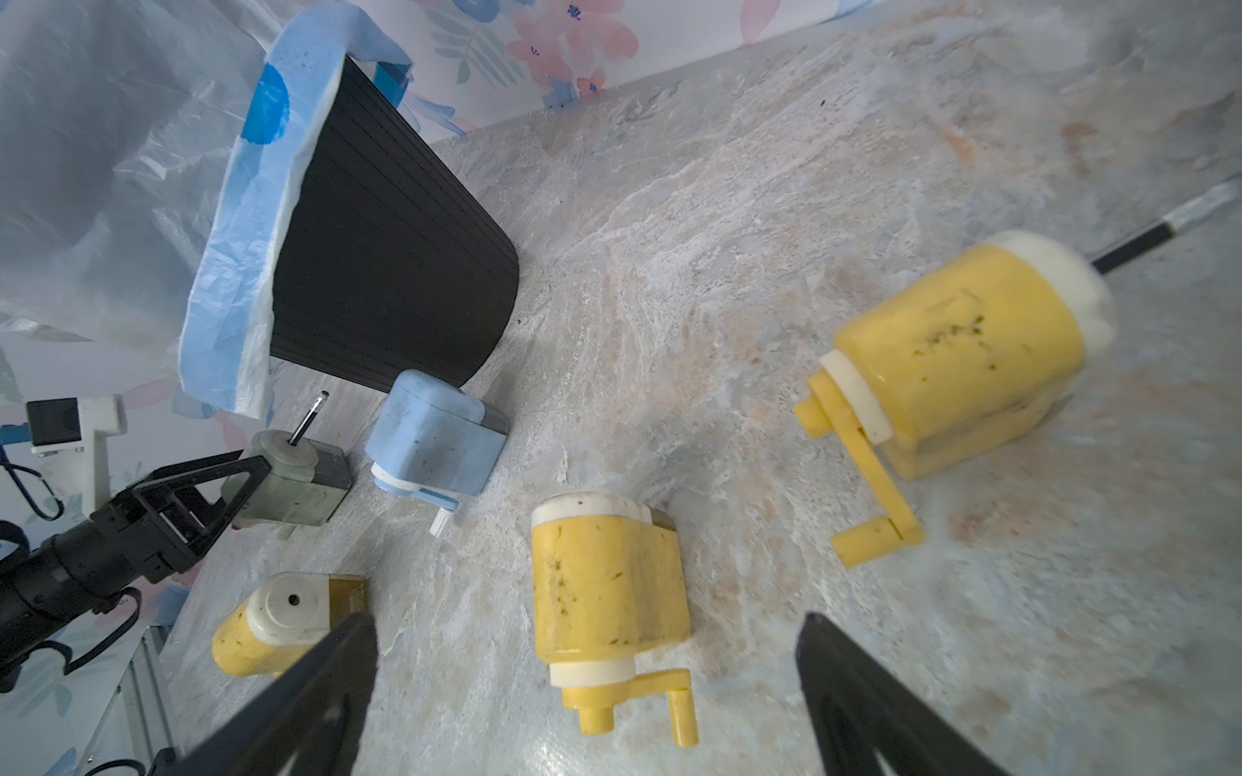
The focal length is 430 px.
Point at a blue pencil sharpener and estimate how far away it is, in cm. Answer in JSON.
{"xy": [437, 438], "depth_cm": 28.8}
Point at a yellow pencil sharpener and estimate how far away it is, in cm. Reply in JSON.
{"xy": [610, 583], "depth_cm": 17.4}
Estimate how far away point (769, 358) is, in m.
0.248
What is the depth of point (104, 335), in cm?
21.1
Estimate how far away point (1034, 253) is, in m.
0.126
